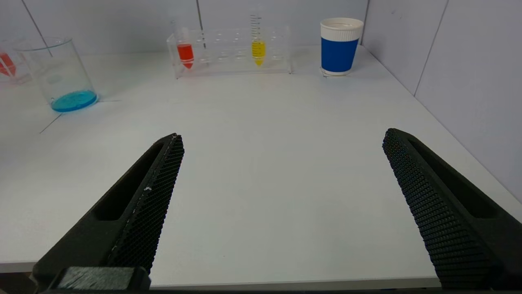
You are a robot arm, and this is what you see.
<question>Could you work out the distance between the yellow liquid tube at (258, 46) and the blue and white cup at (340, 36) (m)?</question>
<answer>0.154</answer>
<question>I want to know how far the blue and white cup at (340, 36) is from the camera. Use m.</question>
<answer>0.467</answer>
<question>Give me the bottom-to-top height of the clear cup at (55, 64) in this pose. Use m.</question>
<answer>0.104</answer>
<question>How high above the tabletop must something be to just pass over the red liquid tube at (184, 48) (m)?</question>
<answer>0.058</answer>
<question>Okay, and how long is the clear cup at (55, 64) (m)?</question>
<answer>0.126</answer>
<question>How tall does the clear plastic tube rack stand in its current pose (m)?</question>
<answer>0.059</answer>
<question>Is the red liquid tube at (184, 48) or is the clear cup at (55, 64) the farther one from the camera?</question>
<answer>red liquid tube</answer>
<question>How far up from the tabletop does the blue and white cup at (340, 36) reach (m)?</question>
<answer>0.090</answer>
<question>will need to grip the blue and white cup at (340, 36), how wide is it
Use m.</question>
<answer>0.063</answer>
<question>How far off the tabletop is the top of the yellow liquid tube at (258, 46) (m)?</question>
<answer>0.059</answer>
